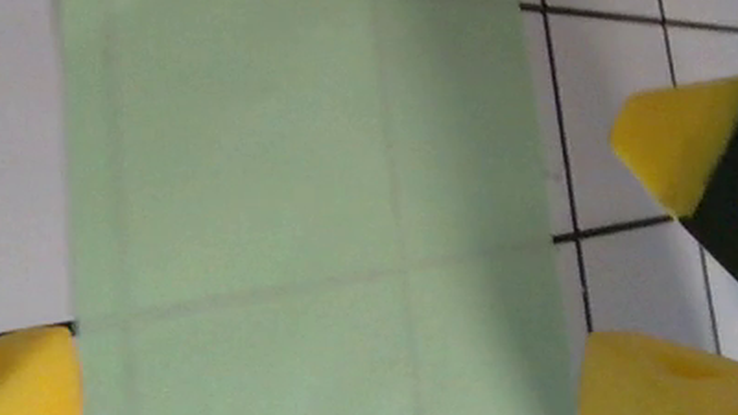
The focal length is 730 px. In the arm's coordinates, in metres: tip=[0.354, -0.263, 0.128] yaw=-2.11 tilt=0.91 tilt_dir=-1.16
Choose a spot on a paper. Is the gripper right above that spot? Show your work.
Paper: at (316, 294)
Spot straight below the gripper: (51, 322)
Error right in the image ≈ 0.082 m
Error up in the image ≈ 0.006 m
Image right, in the arm's axes = (cos(yaw), sin(yaw)) = (cos(-2.11), sin(-2.11)) = (-0.513, -0.858)
Image up, in the arm's axes = (-sin(yaw), cos(yaw)) = (0.858, -0.513)
Move = error right × image right + error up × image up = 0.082 × (-0.513, -0.858) + 0.006 × (0.858, -0.513) = (-0.037, -0.073) m
Target = tip + move = (0.354, -0.263) + (-0.037, -0.073) = (0.317, -0.336) m
Length of the move = √((-0.037)² + (-0.073)²) = 0.082 m
Lined up (within 0.02 m)? 0.082 ≥ 0.02, so no
